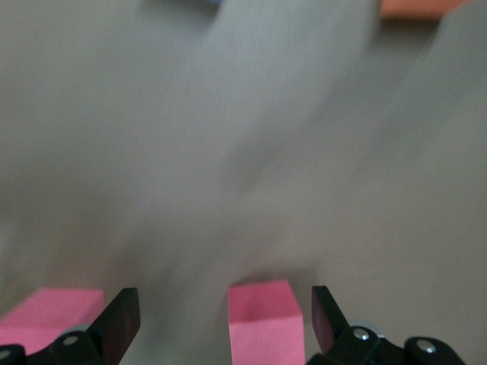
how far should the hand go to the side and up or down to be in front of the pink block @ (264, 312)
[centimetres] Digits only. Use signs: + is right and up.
(+2.7, -5.3)
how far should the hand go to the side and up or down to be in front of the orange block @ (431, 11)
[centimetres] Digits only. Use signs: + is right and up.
(+17.2, +19.6)
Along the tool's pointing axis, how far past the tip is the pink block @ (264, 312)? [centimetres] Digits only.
6.9
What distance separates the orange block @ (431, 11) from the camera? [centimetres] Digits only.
25.1
